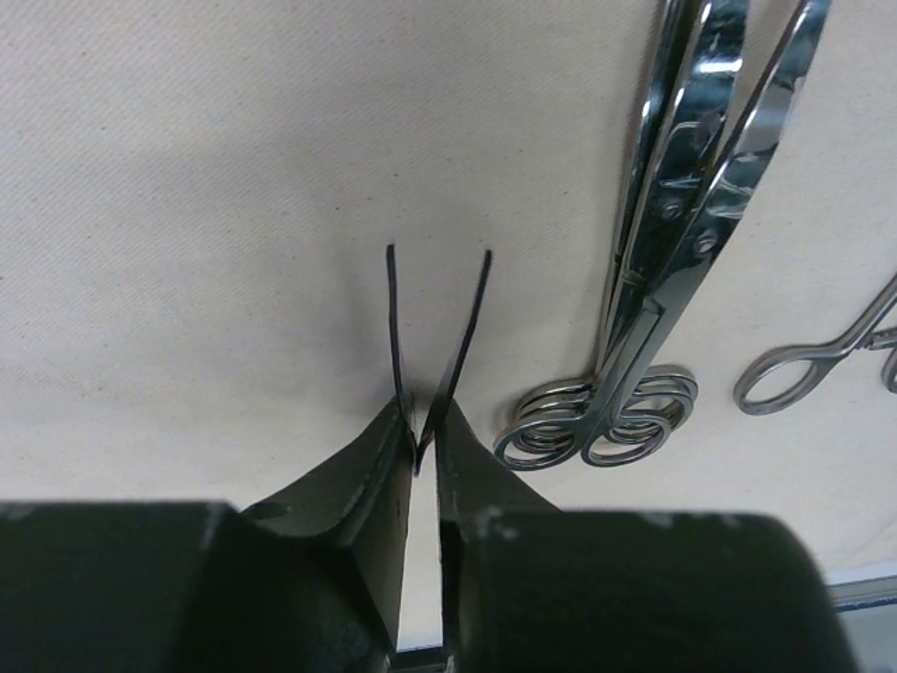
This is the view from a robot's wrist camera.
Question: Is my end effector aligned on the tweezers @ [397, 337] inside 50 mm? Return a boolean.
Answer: true

